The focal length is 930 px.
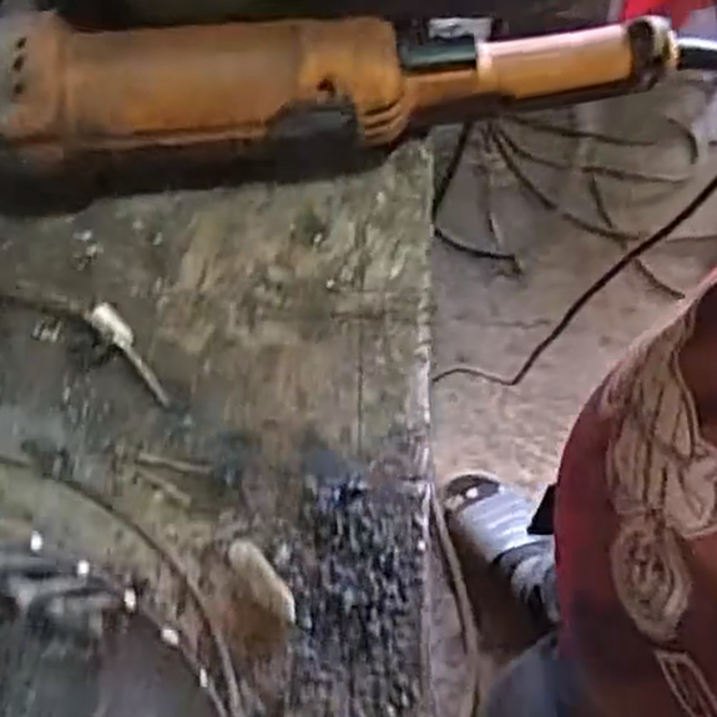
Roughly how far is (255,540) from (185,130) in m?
0.183

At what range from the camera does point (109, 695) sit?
0.389m

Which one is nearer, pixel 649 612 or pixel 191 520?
pixel 649 612

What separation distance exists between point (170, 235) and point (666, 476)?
257 millimetres

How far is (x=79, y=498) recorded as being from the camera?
414 mm

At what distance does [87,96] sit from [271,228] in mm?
109

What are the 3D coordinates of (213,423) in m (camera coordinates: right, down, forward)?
(-0.066, 0.028, 0.423)

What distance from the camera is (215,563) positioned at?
15.98 inches

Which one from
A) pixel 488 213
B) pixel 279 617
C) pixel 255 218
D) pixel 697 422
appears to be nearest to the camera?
pixel 697 422

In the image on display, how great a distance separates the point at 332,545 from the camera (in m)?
0.406

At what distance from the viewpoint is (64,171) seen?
1.381 feet

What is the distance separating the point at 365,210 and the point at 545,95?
0.102 metres

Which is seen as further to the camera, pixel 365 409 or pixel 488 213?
pixel 488 213

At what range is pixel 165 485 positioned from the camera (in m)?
0.414

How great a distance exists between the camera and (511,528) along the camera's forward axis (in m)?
1.241

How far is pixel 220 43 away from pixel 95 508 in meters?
0.213

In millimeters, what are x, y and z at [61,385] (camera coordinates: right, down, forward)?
(-139, 12, 429)

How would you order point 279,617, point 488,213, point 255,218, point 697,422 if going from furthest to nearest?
point 488,213 → point 255,218 → point 279,617 → point 697,422

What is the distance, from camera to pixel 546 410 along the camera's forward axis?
134.5 cm

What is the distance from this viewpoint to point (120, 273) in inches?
17.51

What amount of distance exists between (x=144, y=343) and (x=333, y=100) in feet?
0.468

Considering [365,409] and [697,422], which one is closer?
[697,422]

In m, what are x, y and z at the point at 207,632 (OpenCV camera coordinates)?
(-0.064, 0.113, 0.397)
